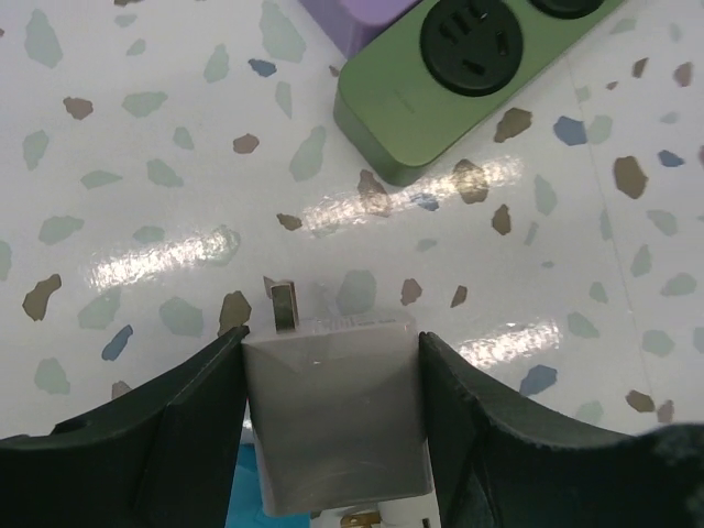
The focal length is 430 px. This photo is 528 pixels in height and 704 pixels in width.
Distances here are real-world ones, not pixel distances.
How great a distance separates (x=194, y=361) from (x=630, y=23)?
0.218 metres

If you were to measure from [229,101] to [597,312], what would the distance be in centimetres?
17.6

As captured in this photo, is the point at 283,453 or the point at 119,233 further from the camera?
the point at 119,233

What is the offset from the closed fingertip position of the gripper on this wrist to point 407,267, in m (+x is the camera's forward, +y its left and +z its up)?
(0.027, -0.028, 0.024)

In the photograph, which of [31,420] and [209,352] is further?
[31,420]

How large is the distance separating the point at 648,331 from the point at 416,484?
0.129 meters

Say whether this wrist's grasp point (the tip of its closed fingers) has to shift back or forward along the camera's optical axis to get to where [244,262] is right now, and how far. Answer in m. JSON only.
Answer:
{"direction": "forward", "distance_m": 0.022}

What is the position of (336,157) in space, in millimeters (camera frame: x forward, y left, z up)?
(173, 9, 44)

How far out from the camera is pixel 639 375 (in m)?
0.183

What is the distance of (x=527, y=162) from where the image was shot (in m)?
0.180

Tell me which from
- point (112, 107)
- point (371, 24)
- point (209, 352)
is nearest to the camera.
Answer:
point (209, 352)

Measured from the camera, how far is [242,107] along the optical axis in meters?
0.170

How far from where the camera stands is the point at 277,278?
17.2 centimetres

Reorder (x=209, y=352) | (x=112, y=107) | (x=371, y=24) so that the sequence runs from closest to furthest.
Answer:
(x=209, y=352)
(x=371, y=24)
(x=112, y=107)

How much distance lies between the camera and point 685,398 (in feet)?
0.607

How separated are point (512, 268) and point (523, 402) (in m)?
0.103

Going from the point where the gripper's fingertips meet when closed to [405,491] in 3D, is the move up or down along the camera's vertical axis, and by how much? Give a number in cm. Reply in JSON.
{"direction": "down", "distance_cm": 4.0}

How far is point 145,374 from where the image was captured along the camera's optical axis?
6.59 inches

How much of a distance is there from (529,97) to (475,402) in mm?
146

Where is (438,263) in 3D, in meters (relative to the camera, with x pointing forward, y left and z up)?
(0.177, -0.033, 0.002)

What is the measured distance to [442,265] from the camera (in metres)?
0.177

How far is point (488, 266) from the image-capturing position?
0.585ft

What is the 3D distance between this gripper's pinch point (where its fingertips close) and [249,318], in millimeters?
42

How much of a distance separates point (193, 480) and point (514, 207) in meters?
0.152

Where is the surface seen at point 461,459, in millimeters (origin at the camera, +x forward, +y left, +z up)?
(83, -20, -37)

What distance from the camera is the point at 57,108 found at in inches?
6.49
